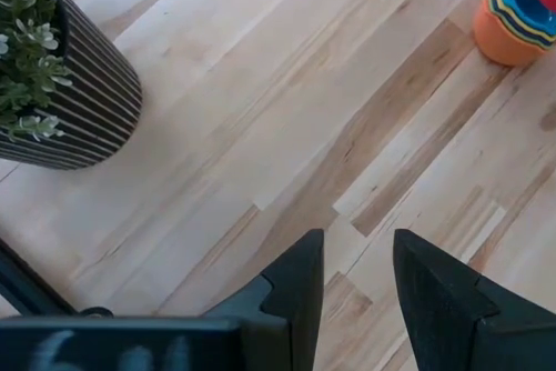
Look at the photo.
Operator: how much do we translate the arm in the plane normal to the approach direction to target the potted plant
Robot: To point right at the potted plant, I need to shift 17.6 cm left and 1.2 cm up.
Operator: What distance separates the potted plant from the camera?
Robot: Measured from the camera, the potted plant is 20.3 cm away.
